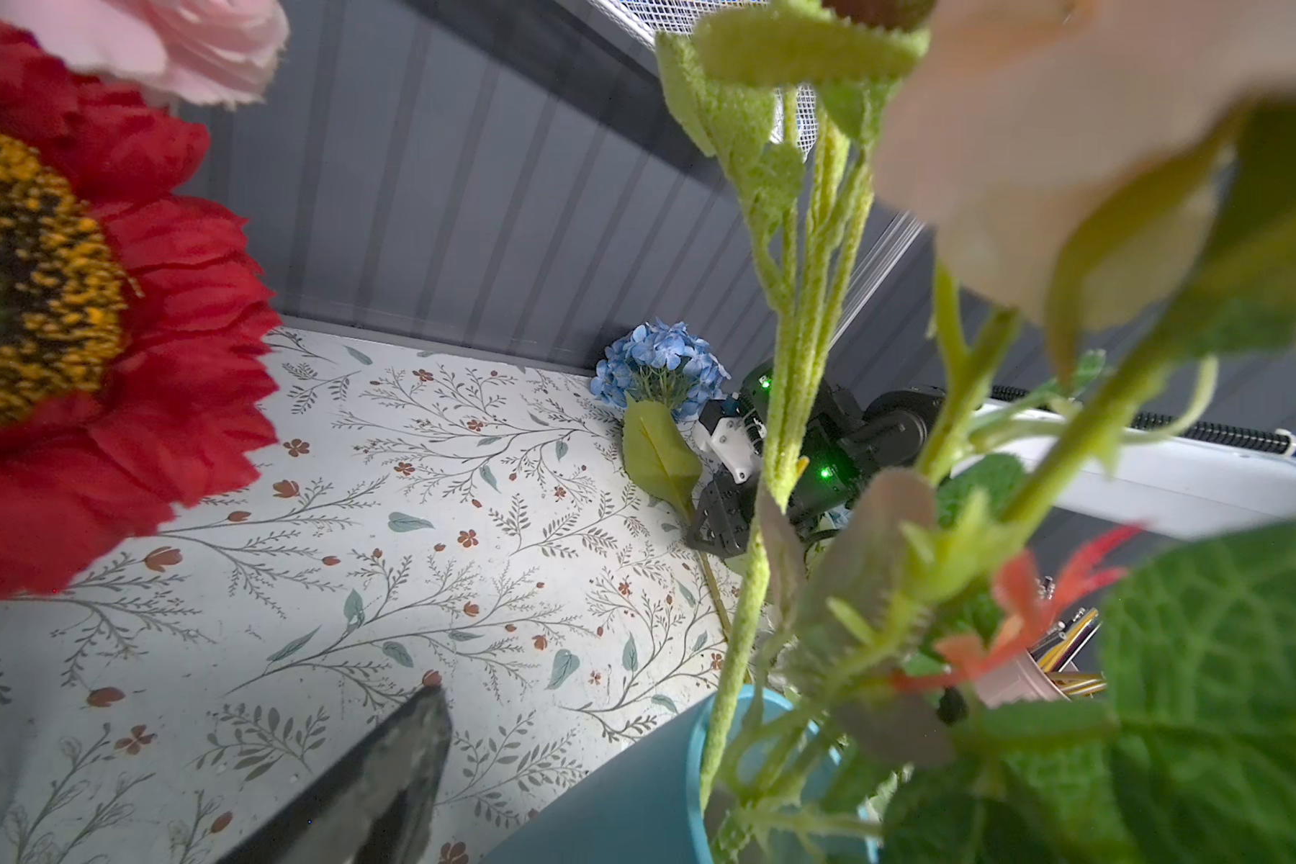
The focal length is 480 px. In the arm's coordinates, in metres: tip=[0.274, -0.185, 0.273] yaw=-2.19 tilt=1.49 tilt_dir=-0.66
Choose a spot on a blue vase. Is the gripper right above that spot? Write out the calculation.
Blue vase: at (626, 817)
Where the gripper would land: (683, 712)
Offset right in the image ~ 0.022 m, after correcting for the viewing angle (in raw pixels, the point is left of the landing spot)
Offset up in the image ~ 0.013 m, after correcting for the viewing angle (in raw pixels, the point is below the landing spot)
Image right, in the arm's axes = (cos(yaw), sin(yaw)) = (cos(-2.19), sin(-2.19)) = (-0.580, -0.814)
Image up, in the arm's axes = (-sin(yaw), cos(yaw)) = (0.814, -0.580)
Move = offset right * image right + offset up * image up = 0.022 * (-0.580, -0.814) + 0.013 * (0.814, -0.580) = (-0.002, -0.025) m
New position = tip + move = (0.274, -0.185) + (-0.002, -0.025) = (0.272, -0.210) m
Length of the move = sqrt((-0.002)**2 + (-0.025)**2) = 0.025 m
Lined up (within 0.02 m)? 0.025 >= 0.02, so no
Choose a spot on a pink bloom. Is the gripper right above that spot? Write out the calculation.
Pink bloom: at (199, 49)
Where the gripper would land: (683, 712)
Offset right in the image ~ -0.133 m
Offset up in the image ~ 0.068 m
Image right, in the arm's axes = (cos(yaw), sin(yaw)) = (cos(-2.19), sin(-2.19)) = (-0.580, -0.814)
Image up, in the arm's axes = (-sin(yaw), cos(yaw)) = (0.814, -0.580)
Move = offset right * image right + offset up * image up = -0.133 * (-0.580, -0.814) + 0.068 * (0.814, -0.580) = (0.132, 0.069) m
New position = tip + move = (0.274, -0.185) + (0.132, 0.069) = (0.406, -0.116) m
Length of the move = sqrt(0.132**2 + 0.069**2) = 0.149 m
Lined up (within 0.02 m)? 0.149 >= 0.02, so no
